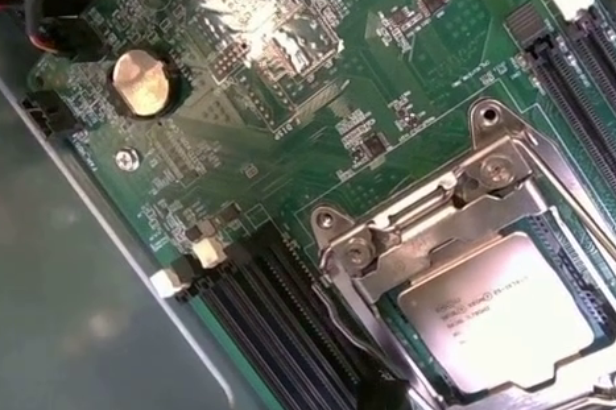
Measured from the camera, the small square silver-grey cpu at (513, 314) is 14.4cm away.
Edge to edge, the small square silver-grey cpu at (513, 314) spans 4.3cm.
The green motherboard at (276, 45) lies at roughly 14.9cm from the camera.
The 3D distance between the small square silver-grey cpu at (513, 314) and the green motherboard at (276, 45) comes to 10.1cm.
